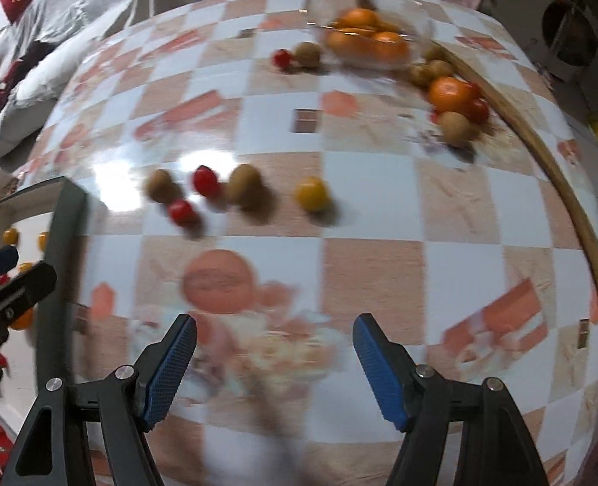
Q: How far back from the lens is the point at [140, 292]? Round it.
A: 16 centimetres
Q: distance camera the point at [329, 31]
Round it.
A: 16 centimetres
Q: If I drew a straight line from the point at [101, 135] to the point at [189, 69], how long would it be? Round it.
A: 12 centimetres
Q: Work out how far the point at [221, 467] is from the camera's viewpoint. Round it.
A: 12 centimetres
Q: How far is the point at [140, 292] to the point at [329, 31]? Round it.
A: 25 centimetres
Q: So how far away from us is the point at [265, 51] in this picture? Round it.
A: 22 centimetres
